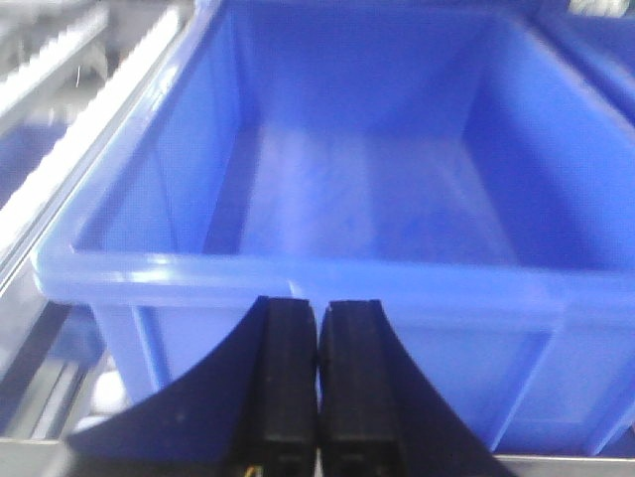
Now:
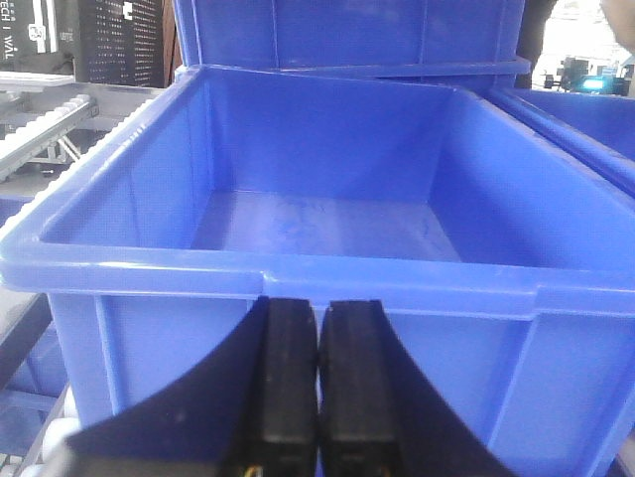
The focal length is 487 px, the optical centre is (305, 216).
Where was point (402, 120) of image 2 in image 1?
[438, 51]
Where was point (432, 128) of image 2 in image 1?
[470, 59]
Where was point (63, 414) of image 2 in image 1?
[109, 369]
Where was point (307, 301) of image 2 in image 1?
on the gripper
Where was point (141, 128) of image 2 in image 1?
[163, 94]
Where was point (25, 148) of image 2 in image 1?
[50, 79]
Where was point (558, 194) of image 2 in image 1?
[600, 157]
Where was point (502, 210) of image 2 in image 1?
[539, 162]
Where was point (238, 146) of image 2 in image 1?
[264, 82]
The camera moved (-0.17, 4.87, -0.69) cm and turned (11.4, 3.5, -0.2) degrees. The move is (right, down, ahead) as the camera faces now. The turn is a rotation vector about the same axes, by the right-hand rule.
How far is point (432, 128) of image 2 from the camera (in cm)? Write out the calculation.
In image 1: (470, 59)
Lens distortion: small
With the camera's turn undone = (470, 59) rotated by (-11.4, -3.5, 0.2) degrees = (432, 163)
Shift in y = 163 − 128 = 35 px
Pixels from centre = 163 − 216 = -53 px
Depth = (focal length × move down − pixels from centre × move ahead) / shift = (487 × 4.87 − (-53) × (-0.69)) / 35 = (2371.69 − 36.57) / 35 = 2335.12 / 35 = 66.7 cm
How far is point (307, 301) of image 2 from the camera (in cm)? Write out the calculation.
In image 1: it moves with the camera, so can't triangulate
Estimated depth ≈ 12.0 cm
